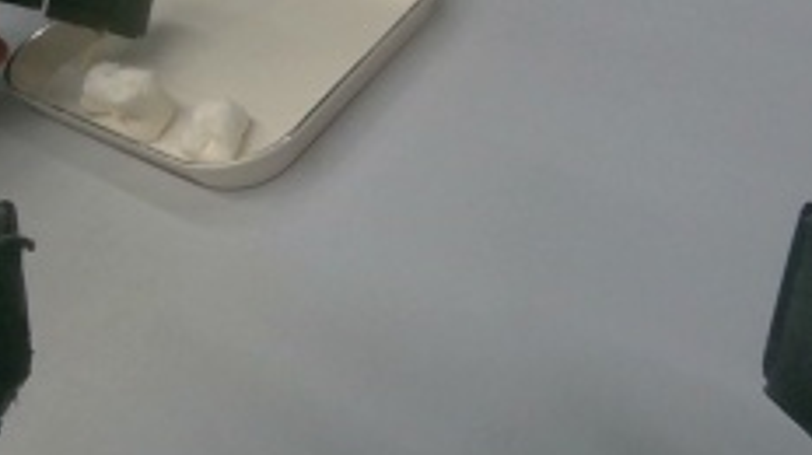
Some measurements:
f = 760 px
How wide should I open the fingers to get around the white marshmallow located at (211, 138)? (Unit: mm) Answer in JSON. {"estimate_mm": 20}
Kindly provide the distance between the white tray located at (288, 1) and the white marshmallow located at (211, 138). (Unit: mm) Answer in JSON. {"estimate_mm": 104}
